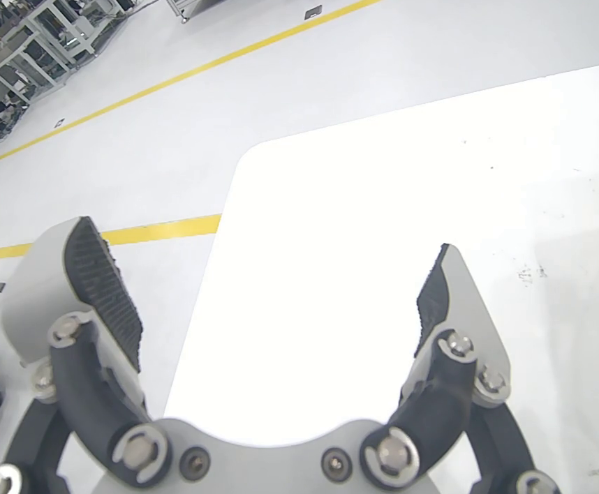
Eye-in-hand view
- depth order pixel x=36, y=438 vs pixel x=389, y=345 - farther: Pixel x=389, y=345
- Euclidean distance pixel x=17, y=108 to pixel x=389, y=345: 5.539 m
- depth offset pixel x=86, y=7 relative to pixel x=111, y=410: 3.649 m
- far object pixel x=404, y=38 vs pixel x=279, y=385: Pixel x=404, y=38
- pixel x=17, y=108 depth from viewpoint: 3.865 m
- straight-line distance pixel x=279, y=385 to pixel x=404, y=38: 1.723 m
